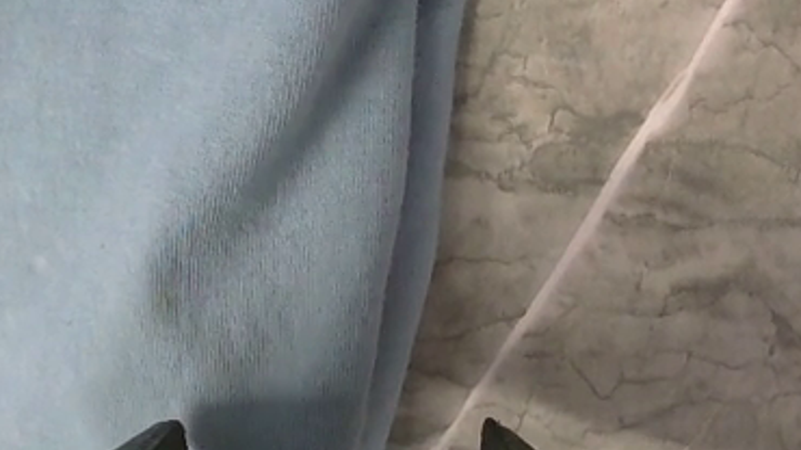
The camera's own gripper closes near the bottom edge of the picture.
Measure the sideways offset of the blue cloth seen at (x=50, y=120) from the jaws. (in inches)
2.1 inches left, more or less.
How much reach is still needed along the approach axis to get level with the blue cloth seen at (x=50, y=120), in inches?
2.0 inches along the approach axis.
